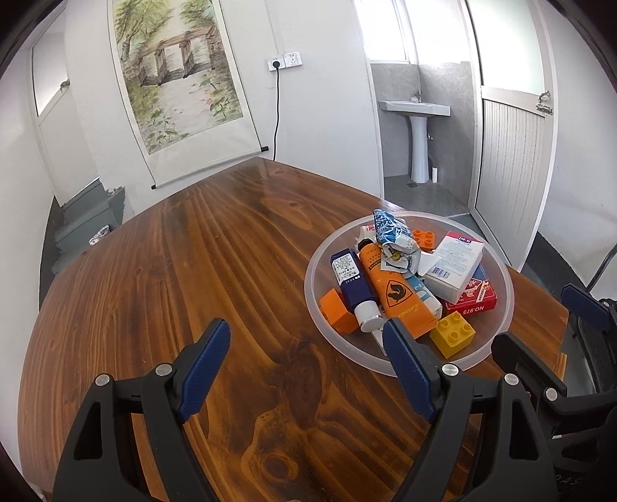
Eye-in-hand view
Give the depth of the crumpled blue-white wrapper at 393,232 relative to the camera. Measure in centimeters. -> The crumpled blue-white wrapper at 393,232 sits about 20.7 centimeters away.
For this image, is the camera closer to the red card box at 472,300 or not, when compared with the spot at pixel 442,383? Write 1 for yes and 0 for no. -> 0
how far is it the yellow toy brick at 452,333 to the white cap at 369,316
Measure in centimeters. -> Straight line: 7.8 centimeters.
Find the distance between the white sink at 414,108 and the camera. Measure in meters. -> The camera is 1.537 meters from the white sink at 414,108.
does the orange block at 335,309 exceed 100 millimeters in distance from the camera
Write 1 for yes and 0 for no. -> 1
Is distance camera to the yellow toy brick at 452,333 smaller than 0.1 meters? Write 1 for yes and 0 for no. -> 0
